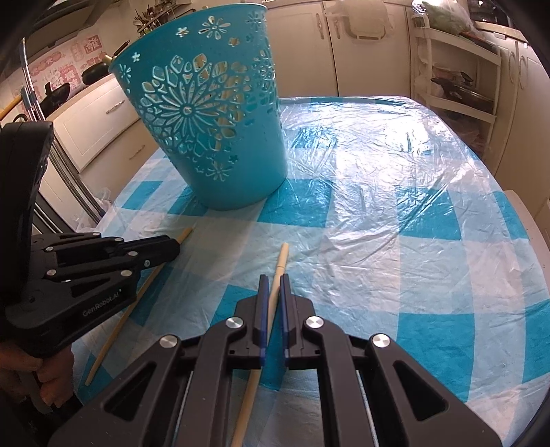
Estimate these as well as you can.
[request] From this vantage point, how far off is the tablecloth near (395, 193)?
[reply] Approx. 15.5cm.
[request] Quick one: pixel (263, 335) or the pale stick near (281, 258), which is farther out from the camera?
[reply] The pale stick near (281, 258).
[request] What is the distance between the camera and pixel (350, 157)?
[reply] Approx. 19.8cm.
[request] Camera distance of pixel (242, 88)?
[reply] Approx. 11.0cm.
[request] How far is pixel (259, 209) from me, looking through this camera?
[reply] Approx. 17.9cm.
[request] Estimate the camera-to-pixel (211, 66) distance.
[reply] Approx. 9.0cm.
